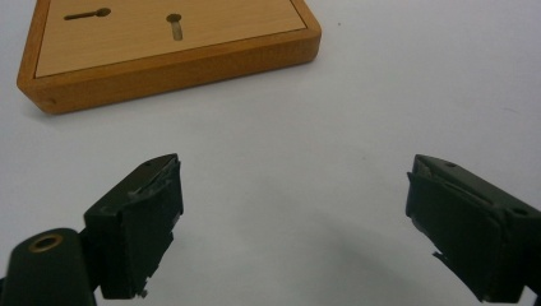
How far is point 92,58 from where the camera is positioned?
0.155 meters

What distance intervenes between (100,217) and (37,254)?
1.3 cm

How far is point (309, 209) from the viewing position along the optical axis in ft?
0.434

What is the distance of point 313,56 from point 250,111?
5.6 centimetres

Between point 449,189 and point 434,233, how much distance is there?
1.5 centimetres

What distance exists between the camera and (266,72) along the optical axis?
0.179m

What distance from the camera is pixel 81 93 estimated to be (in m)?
0.152

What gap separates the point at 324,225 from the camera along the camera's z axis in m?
0.129

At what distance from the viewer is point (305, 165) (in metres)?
0.145

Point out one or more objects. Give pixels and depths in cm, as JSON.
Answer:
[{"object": "board", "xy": [172, 60], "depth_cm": 15.6}]

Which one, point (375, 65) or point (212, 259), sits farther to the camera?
point (375, 65)

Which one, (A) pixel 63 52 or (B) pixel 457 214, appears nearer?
(B) pixel 457 214

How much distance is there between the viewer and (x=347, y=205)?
0.134 meters

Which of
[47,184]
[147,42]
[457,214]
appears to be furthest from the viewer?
[147,42]

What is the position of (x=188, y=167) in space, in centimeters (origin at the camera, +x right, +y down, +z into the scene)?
(-4.2, 0.8, 14.3)

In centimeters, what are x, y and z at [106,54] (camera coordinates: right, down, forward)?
(-9.3, -5.6, 15.7)

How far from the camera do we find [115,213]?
6.0 centimetres

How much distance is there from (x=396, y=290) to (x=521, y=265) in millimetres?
63
